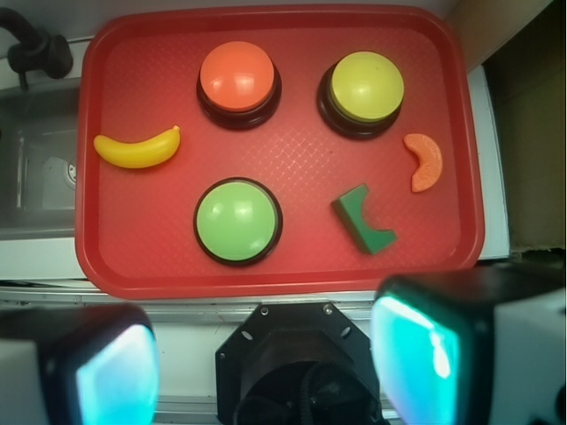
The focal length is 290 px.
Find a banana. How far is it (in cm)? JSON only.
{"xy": [154, 150], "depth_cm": 25.9}
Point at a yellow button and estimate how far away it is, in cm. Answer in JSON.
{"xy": [367, 83], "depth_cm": 24.7}
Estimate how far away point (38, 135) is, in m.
0.281
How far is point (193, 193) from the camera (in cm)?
26.8
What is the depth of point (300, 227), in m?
0.265
